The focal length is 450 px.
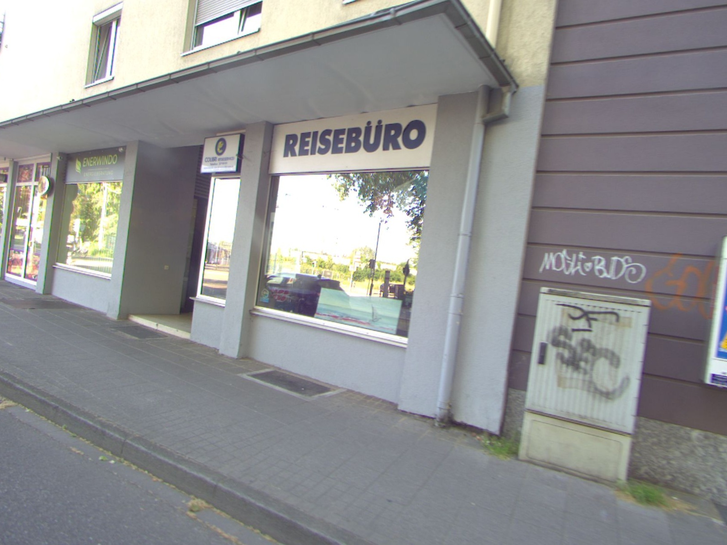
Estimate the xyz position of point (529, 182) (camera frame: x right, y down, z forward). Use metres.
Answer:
(1.47, -0.77, 4.04)

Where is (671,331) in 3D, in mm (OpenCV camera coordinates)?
(2419, 448, 3566)

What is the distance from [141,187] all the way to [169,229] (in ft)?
2.99

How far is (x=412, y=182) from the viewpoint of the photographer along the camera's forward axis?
20.3ft

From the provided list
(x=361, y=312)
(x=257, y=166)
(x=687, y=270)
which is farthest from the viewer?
(x=257, y=166)

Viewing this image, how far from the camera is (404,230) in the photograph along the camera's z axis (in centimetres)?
1025

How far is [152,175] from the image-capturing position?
8302 mm

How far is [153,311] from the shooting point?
336 inches

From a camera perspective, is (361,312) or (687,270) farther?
(361,312)

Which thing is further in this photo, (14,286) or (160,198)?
(14,286)

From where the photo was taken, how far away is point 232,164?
6.45m

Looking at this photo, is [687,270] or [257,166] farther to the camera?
[257,166]

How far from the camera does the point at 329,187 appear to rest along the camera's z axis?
7343mm

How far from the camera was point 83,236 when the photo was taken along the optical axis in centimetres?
1064

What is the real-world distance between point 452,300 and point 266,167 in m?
3.27

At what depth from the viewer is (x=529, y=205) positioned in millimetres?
3999

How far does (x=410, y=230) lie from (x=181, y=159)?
5.12m

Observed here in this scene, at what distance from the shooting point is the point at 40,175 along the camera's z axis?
10950 millimetres

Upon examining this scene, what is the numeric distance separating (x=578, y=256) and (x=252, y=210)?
4.08 m

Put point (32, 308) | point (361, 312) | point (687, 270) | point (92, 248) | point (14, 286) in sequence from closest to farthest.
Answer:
point (687, 270) → point (361, 312) → point (32, 308) → point (92, 248) → point (14, 286)

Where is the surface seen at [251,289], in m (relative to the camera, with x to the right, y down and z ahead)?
(-1.54, 0.22, 6.12)

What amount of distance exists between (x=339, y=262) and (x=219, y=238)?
353cm

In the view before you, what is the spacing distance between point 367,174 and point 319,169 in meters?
0.72
